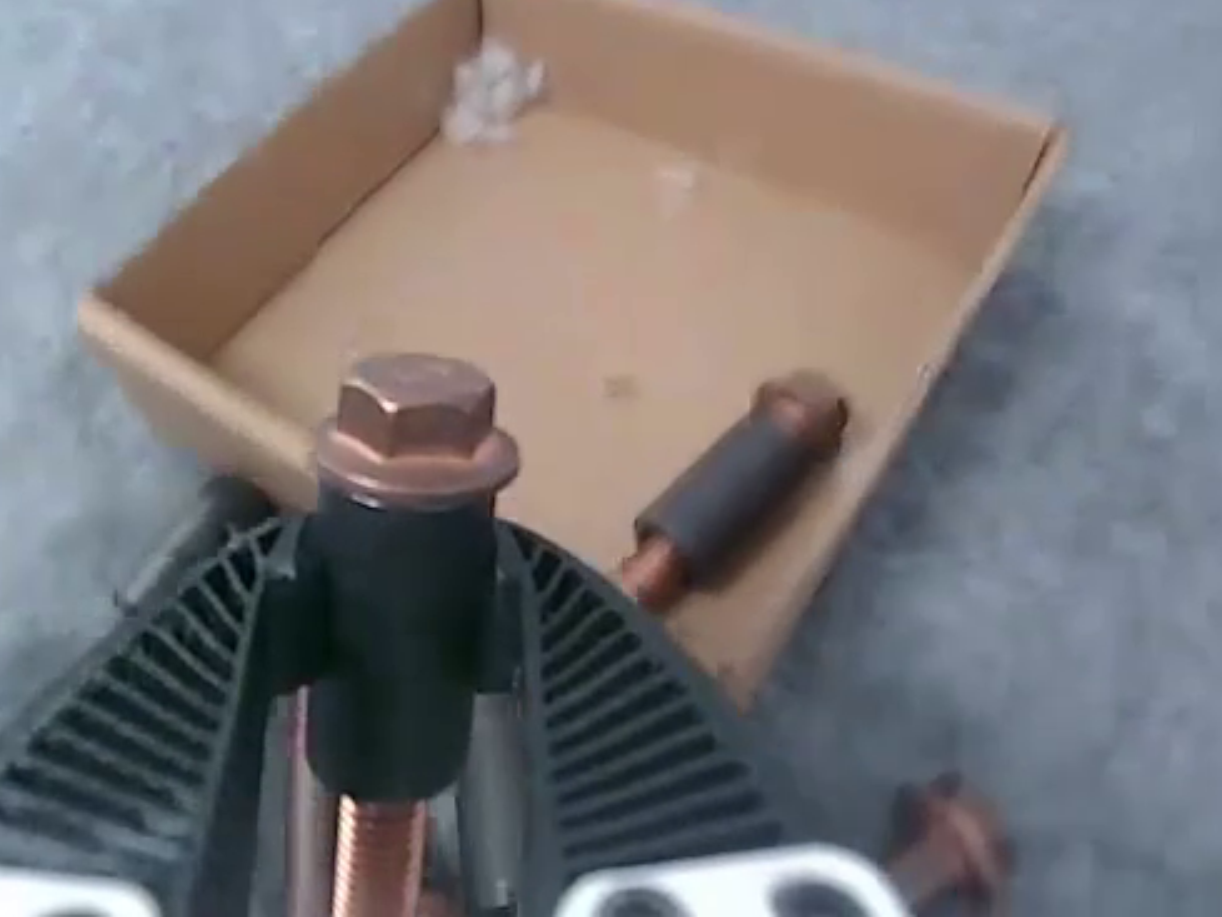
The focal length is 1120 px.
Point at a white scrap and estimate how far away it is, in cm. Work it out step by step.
Pixel: (496, 81)
Endpoints: (466, 143), (512, 51)
Apparent size = √((512 − 466)² + (143 − 51)²) = 103 px
Actual size ≈ 2.9 cm
Distance = focal length × actual size / apparent size = 1120 × 2.9 / 103 = 31.5 cm
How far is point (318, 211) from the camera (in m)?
0.298
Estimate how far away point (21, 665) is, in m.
0.238
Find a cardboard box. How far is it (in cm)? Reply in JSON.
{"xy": [728, 203], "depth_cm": 29.4}
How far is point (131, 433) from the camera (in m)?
0.275
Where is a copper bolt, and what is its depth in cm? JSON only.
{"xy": [950, 840], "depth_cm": 18.4}
